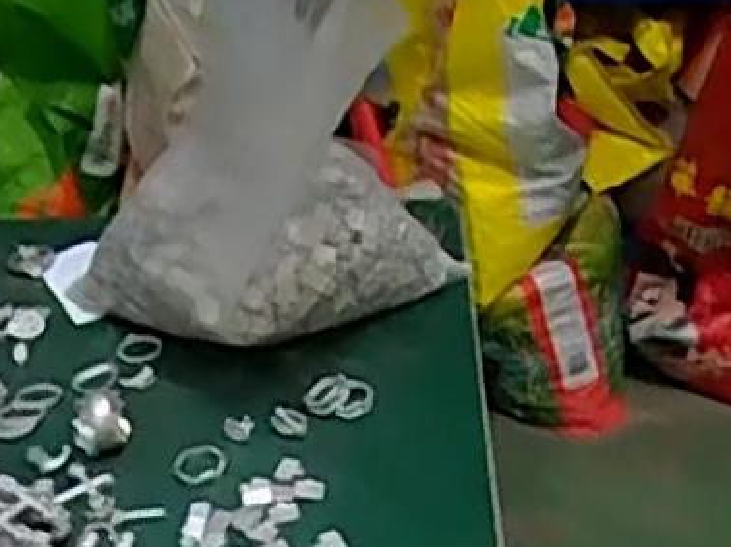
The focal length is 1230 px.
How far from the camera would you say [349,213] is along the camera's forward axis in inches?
23.40

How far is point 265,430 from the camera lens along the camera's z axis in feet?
1.823

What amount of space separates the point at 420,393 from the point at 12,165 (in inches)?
41.36

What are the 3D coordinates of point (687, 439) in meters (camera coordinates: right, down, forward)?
(0.441, 0.229, 1.661)

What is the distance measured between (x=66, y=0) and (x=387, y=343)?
96.1cm

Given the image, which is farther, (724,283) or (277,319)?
(724,283)

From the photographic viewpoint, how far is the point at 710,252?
1.600 metres

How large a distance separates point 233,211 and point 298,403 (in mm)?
95

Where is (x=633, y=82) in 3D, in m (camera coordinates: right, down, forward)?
(0.383, -0.274, 1.729)

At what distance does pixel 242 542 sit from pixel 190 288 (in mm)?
121

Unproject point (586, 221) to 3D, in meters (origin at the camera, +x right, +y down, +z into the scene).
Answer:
(0.304, -0.072, 1.668)

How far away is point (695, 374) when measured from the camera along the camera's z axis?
172.9cm

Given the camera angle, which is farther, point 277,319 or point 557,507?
point 557,507

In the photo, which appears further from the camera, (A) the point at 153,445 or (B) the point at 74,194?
(B) the point at 74,194

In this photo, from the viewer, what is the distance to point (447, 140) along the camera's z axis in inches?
59.67

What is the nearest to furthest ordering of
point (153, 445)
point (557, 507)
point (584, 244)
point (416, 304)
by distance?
point (153, 445) < point (416, 304) < point (557, 507) < point (584, 244)

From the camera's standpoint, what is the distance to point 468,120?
1497mm

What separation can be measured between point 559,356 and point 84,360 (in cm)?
111.9

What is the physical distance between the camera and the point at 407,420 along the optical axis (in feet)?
1.864

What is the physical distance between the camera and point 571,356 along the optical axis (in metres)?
1.662

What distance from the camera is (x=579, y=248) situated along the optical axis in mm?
1658

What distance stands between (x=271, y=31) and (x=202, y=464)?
0.650ft

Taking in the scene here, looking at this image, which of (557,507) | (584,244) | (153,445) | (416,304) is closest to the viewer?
(153,445)
